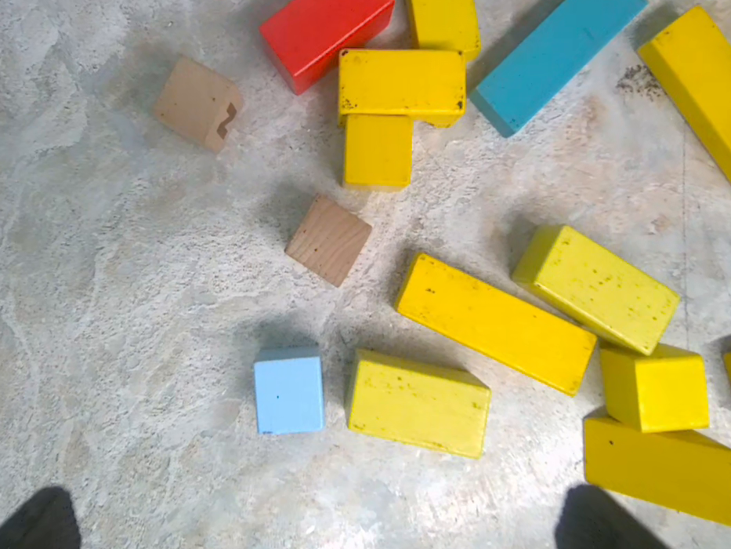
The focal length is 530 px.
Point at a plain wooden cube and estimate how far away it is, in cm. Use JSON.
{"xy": [197, 107], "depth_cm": 23.7}
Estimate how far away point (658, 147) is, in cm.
26.3
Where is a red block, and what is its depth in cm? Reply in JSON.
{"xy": [338, 15], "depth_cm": 23.9}
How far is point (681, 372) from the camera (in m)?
0.228
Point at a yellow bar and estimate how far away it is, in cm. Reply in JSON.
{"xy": [459, 306], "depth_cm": 24.5}
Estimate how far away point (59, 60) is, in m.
0.269
